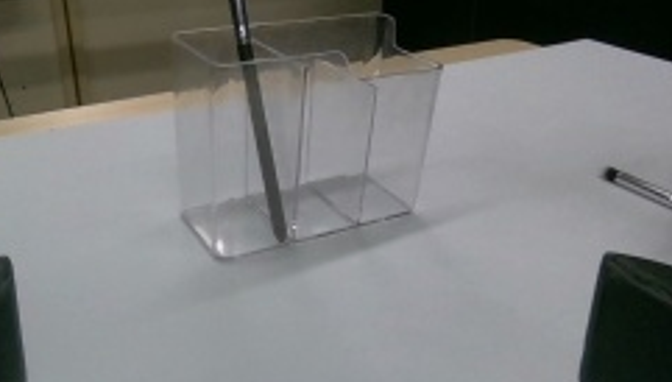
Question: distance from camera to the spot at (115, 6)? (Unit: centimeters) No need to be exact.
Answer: Roughly 147 centimetres

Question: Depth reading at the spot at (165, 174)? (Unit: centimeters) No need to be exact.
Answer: Roughly 38 centimetres

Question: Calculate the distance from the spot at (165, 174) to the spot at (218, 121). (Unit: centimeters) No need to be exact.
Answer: Roughly 13 centimetres

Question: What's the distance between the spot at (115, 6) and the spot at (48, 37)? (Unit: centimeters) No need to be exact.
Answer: Roughly 19 centimetres

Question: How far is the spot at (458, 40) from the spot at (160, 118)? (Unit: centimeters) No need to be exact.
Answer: Roughly 133 centimetres

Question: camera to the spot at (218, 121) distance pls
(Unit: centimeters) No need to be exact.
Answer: Roughly 26 centimetres

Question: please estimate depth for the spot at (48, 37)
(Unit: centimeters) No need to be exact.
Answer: Roughly 138 centimetres

